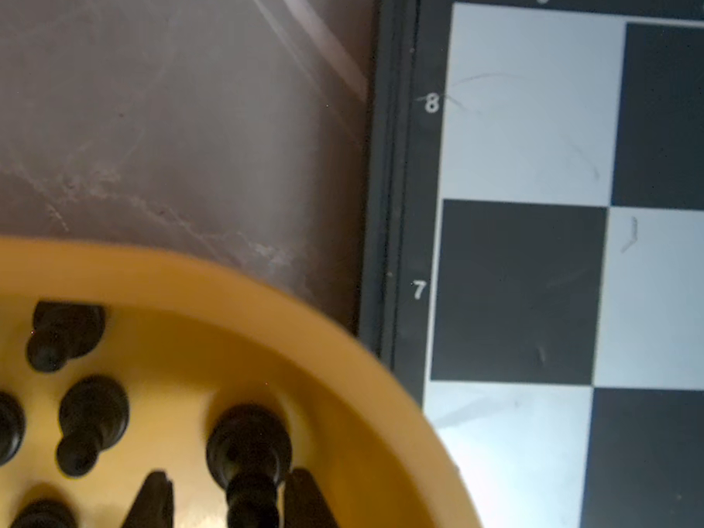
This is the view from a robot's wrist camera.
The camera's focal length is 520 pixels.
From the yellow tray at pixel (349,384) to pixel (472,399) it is 65 mm.
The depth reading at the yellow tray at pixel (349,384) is 63 mm.
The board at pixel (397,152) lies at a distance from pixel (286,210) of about 31 mm.
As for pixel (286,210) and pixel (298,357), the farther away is pixel (286,210).
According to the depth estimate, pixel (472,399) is 121 mm from the camera.
